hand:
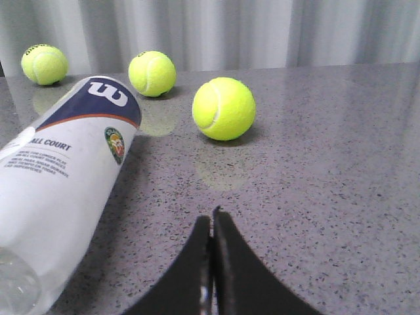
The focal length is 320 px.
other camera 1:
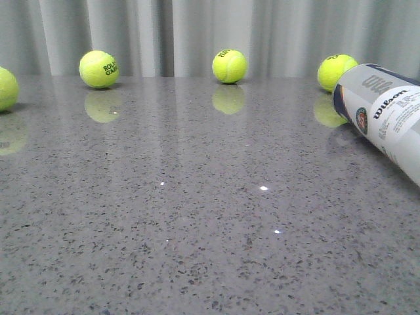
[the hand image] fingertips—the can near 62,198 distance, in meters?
0.097

